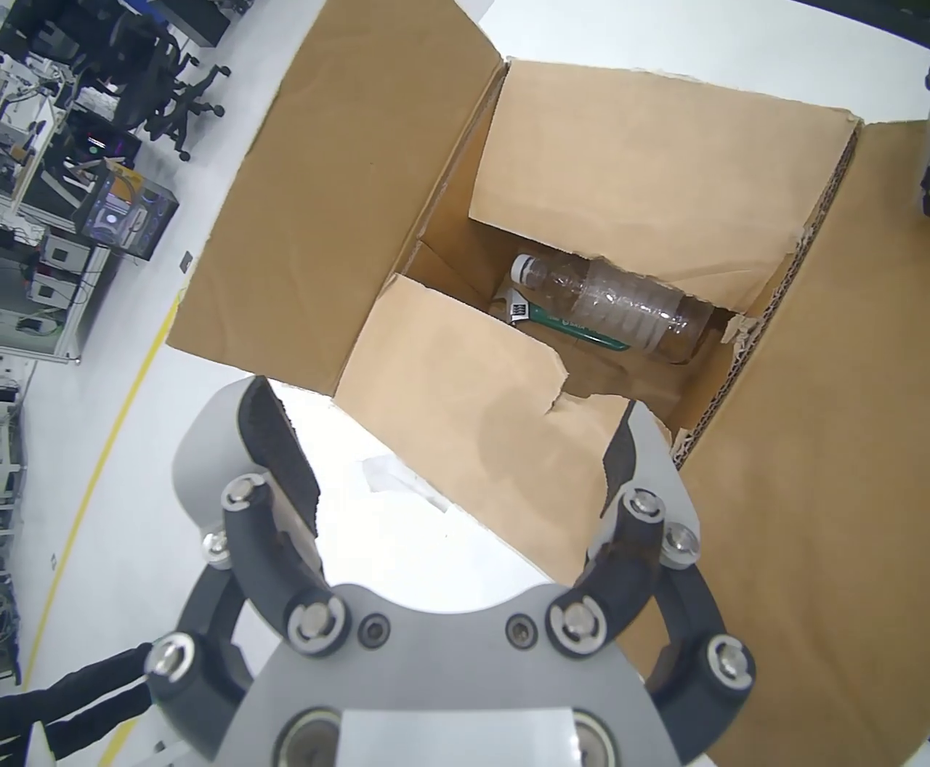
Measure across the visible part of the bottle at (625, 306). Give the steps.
Real span ≈ 17.6 cm
Endpoints: (514, 261), (704, 338)
Apparent span = √((704 − 514)² + (338 − 261)²) = 205 px
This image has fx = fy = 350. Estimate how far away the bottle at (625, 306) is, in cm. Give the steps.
Distance = focal length × real span / apparent span = 350 × 17.6 / 205 = 30.0 cm
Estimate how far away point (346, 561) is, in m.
0.47
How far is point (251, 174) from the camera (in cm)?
21.8
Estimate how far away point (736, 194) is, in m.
0.19
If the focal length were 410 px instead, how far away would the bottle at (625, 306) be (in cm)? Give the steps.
Distance = focal length × real span / apparent span = 410 × 17.6 / 205 = 35.2 cm
